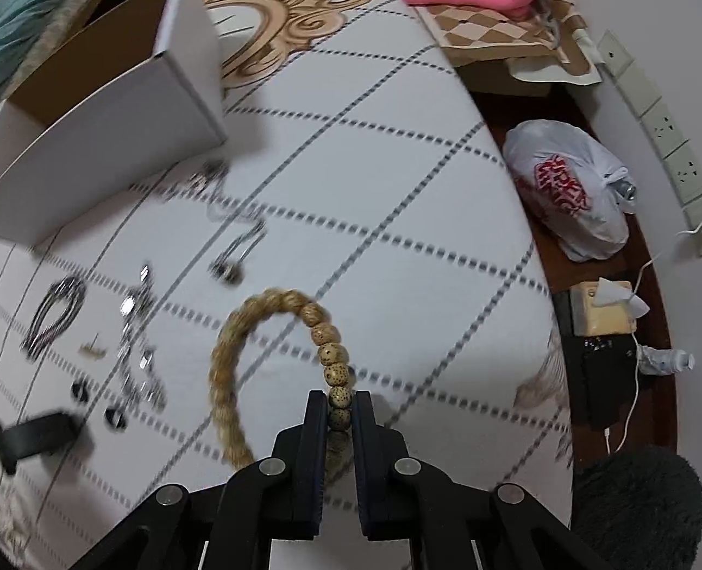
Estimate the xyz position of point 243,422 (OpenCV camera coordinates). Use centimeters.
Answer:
(-4.6, 5.8, 13.0)

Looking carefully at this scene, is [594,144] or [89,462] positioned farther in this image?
[594,144]

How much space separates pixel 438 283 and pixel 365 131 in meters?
0.083

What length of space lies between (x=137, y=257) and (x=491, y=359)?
17.9 cm

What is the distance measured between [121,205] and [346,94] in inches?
5.61

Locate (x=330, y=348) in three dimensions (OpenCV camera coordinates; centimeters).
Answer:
(-0.8, 2.5, 12.9)

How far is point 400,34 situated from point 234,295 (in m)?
0.190

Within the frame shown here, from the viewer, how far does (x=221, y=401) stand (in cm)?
13.2

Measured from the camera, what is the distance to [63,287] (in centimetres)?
15.3

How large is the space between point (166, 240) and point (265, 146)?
6.9 centimetres

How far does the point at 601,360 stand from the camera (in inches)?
18.91

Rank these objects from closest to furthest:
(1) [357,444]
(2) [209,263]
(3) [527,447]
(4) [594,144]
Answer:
(1) [357,444]
(3) [527,447]
(2) [209,263]
(4) [594,144]

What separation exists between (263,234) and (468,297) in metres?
0.093

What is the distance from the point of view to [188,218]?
153mm

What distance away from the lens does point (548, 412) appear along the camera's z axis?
0.121m

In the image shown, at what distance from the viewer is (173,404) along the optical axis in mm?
134

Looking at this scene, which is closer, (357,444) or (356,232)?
(357,444)

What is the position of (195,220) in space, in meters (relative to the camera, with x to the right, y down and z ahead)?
(-0.077, -0.033, 0.152)

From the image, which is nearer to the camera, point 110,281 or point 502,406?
point 502,406

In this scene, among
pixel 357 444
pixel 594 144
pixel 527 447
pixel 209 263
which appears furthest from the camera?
pixel 594 144

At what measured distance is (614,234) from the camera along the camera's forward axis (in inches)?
18.09

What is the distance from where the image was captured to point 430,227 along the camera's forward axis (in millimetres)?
142

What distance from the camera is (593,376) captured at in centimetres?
47.9
